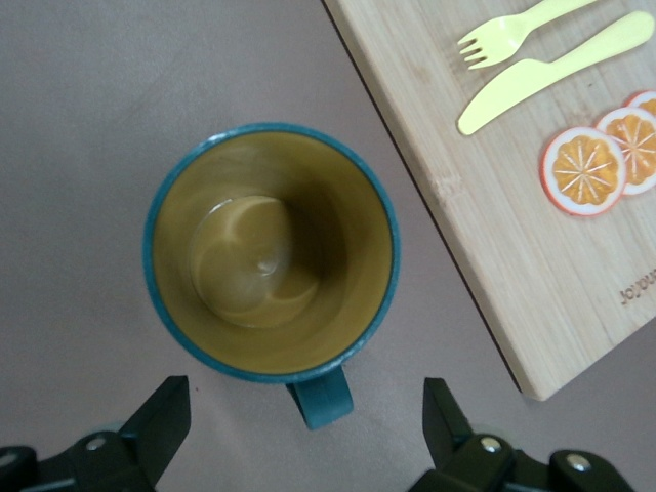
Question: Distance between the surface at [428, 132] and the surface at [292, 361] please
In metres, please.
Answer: ~0.162m

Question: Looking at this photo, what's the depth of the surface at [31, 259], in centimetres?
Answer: ~19.1cm

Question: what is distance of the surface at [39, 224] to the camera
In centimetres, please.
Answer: ~19.3cm

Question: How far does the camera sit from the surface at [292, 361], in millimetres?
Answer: ~127mm

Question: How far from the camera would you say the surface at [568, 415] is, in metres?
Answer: ~0.253m

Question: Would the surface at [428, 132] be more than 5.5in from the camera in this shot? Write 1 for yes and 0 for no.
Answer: 1

